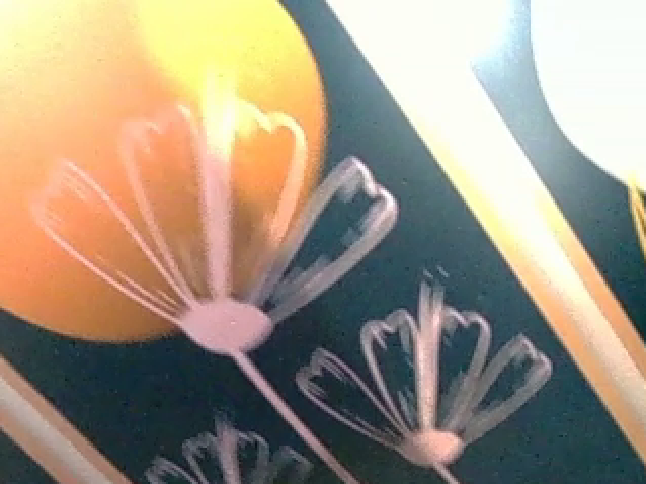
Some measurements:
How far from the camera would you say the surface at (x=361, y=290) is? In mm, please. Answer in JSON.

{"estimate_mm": 513}

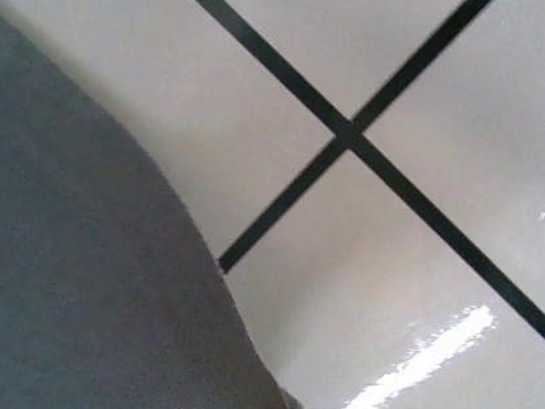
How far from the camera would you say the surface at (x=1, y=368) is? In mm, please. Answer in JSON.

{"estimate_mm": 133}

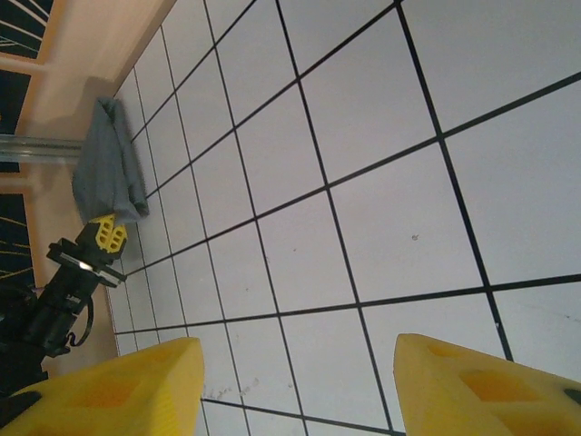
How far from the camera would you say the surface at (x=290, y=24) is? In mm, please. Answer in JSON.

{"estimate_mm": 315}

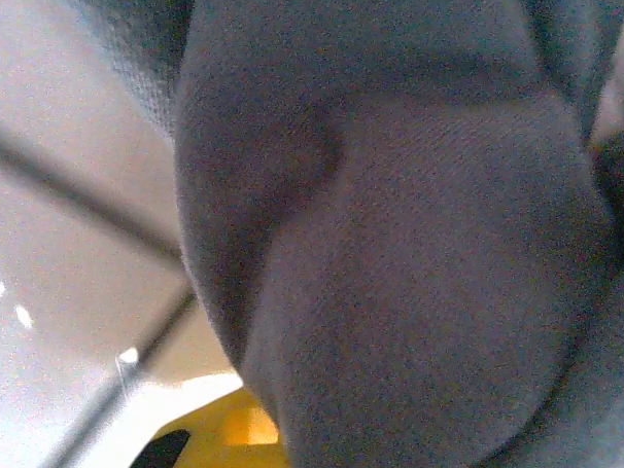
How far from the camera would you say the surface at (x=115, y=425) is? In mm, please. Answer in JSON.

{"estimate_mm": 88}

